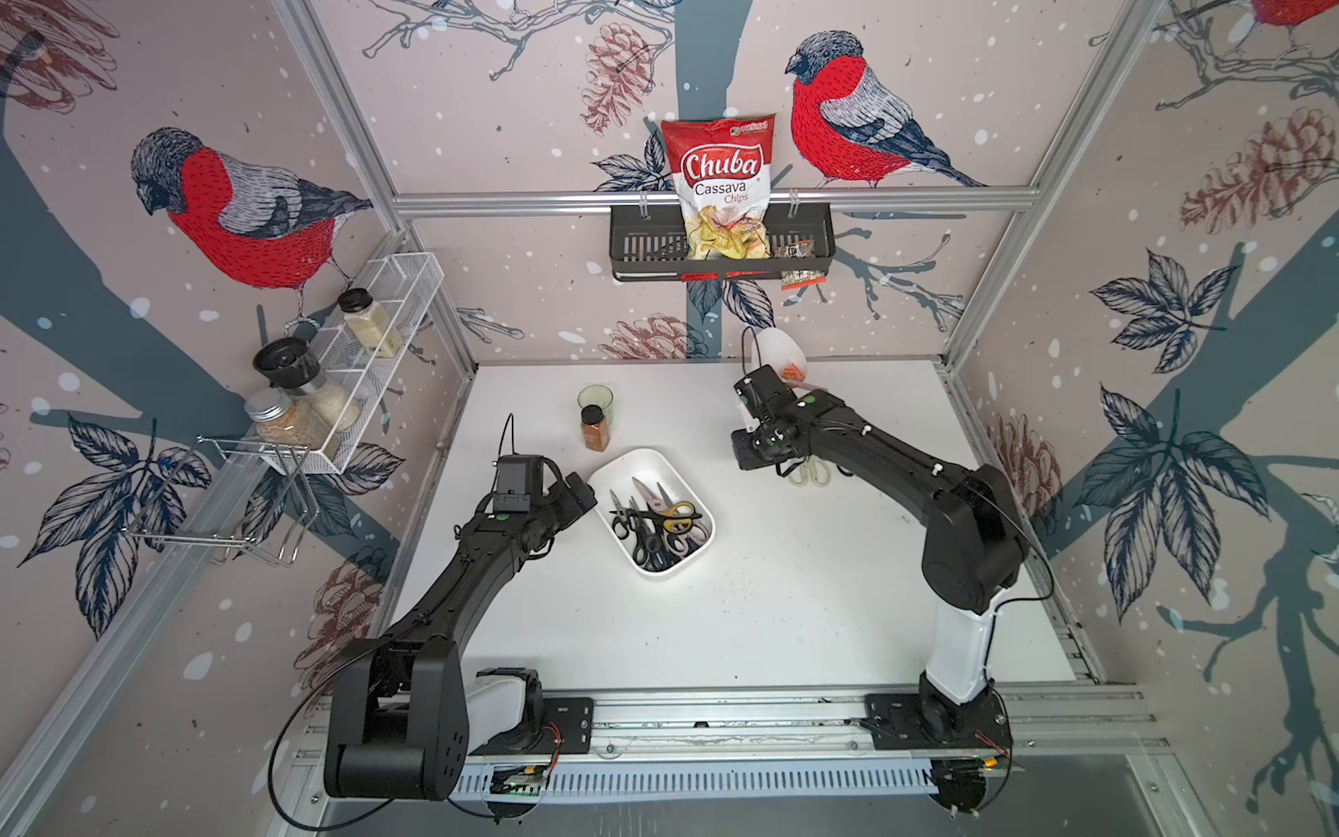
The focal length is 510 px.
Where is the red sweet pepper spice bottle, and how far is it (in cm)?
(595, 427), 101.7 cm
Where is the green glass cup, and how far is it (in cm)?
(593, 395), 109.7 cm
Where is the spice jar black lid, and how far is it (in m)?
(367, 319), 0.744 m
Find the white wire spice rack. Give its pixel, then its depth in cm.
(358, 358), 80.6 cm
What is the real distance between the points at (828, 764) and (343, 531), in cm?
83.6
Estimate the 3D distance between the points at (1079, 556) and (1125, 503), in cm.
16.1
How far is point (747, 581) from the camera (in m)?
0.890
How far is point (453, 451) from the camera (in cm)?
108.0
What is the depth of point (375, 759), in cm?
40.3
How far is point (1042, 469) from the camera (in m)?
0.975
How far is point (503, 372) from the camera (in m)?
1.242
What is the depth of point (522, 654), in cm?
82.5
